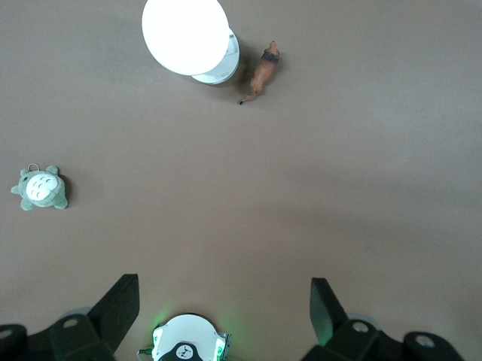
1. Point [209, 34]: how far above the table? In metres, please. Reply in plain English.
Its height is 0.216 m.
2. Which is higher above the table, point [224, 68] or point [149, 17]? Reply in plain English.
Point [149, 17] is higher.
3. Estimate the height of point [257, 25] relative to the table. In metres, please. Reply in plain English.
Its height is 0.000 m.
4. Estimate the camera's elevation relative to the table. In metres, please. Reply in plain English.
It's 0.649 m up.
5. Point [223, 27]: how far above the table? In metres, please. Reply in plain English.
Its height is 0.210 m.
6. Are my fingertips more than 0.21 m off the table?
yes
